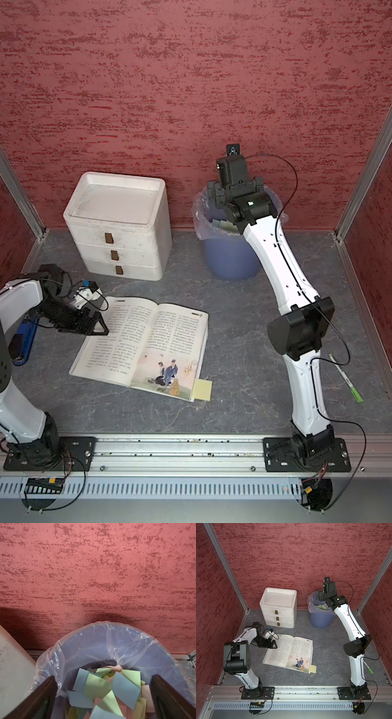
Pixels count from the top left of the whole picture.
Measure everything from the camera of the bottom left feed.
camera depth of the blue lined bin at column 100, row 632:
248 millimeters
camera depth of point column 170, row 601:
285 millimeters
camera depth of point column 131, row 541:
191 millimeters
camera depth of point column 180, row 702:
63 millimeters
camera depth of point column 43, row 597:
296 millimeters
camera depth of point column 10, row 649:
274 millimeters
